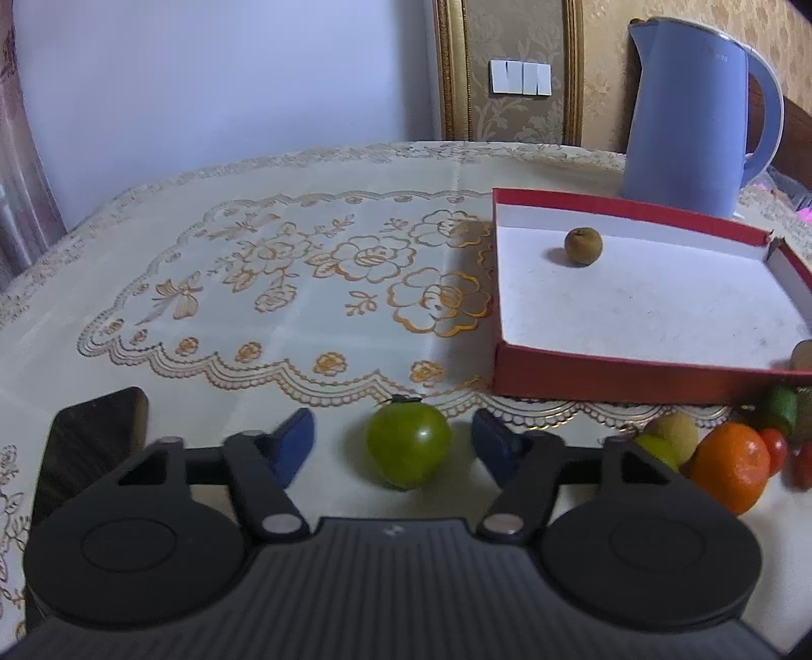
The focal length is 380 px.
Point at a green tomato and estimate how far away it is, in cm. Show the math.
Pixel: (407, 434)
Endpoints: (377, 410), (436, 469)
Span in the image = √((436 - 377)² + (469 - 410)²) = 83 px
Physical span ≈ 3.2 cm
Distance = focal length · physical span / span in the image = 380 · 3.2 / 83 = 14.7 cm
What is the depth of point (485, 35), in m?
0.705
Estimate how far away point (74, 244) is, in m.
0.439
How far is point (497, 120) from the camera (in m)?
0.850
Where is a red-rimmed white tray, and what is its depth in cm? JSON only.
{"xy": [689, 308], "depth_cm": 20.6}
